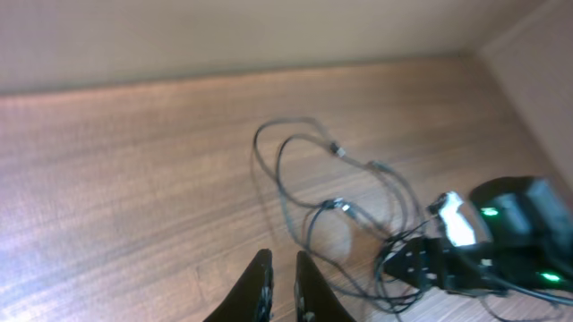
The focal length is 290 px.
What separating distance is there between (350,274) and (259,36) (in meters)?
0.40

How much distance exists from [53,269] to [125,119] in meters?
0.20

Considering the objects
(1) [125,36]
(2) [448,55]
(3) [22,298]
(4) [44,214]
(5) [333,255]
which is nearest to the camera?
(3) [22,298]

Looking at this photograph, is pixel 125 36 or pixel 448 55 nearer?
pixel 125 36

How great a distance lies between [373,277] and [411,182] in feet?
0.69

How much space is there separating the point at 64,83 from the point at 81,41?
8.3cm

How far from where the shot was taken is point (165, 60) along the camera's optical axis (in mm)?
426

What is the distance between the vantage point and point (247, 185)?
0.44 m

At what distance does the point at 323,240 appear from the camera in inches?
17.62

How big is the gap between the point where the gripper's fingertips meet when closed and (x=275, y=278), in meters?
0.33

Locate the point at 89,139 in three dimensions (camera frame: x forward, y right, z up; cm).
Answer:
(38.2, -26.1, 2.9)

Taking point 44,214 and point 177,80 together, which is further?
point 177,80

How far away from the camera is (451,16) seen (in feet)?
2.07

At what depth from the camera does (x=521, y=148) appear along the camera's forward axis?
75.9 centimetres

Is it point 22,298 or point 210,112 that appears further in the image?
point 210,112

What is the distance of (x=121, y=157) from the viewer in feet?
1.27

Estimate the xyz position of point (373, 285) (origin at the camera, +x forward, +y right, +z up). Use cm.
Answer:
(44.8, 13.5, -19.2)

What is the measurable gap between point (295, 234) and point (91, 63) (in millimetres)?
365

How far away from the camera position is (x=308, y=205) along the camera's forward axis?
0.46 m

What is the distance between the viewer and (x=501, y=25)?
77.1 cm

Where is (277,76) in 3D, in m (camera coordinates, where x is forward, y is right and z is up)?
(0.545, -0.019, 0.160)

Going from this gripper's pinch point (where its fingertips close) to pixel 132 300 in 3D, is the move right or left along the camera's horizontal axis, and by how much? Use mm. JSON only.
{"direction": "left", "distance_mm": 177}

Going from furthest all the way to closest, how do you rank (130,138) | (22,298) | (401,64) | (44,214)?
(401,64) > (130,138) > (44,214) > (22,298)

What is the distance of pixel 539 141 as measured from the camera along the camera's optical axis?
0.81 m

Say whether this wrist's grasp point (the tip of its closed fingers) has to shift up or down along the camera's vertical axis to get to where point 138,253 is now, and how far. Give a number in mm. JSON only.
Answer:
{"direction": "down", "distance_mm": 78}

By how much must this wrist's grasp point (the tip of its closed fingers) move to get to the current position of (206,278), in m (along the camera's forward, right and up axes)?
(0.272, -0.101, -0.115)

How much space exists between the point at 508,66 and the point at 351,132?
63.7 centimetres
